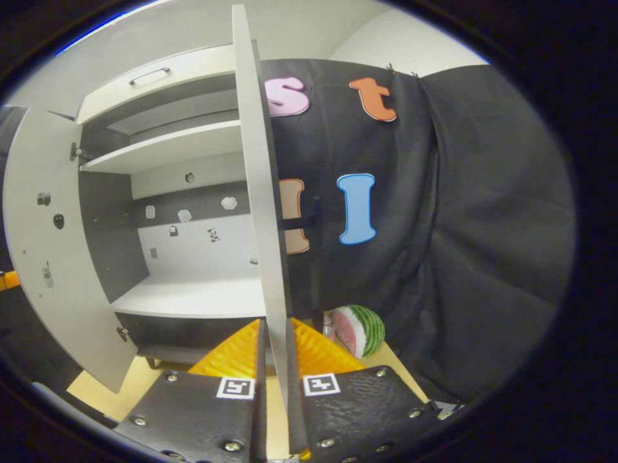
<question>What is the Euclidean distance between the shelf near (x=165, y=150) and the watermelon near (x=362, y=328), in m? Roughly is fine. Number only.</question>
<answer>0.81</answer>
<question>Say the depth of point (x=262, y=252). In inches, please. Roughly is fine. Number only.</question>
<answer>5</answer>
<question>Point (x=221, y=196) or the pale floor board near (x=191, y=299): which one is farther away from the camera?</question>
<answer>point (x=221, y=196)</answer>
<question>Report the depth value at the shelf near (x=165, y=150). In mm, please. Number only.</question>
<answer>378</answer>
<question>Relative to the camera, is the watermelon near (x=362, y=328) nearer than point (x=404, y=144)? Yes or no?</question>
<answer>Yes.</answer>
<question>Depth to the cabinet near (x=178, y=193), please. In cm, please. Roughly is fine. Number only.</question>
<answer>55</answer>
